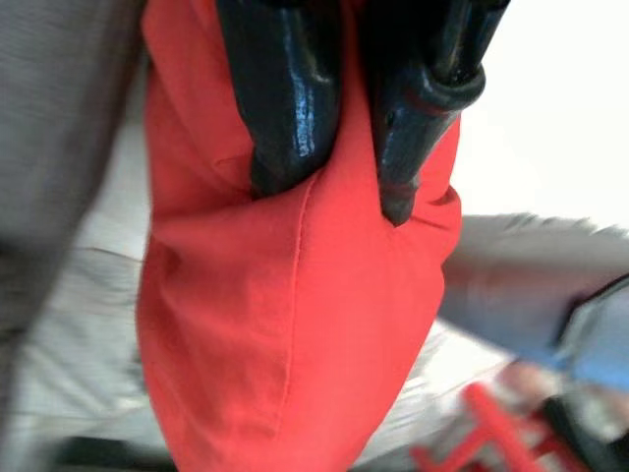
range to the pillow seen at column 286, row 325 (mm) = 75
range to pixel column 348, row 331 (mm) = 79
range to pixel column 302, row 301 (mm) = 71
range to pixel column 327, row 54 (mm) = 54
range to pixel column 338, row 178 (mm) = 63
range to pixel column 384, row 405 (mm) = 116
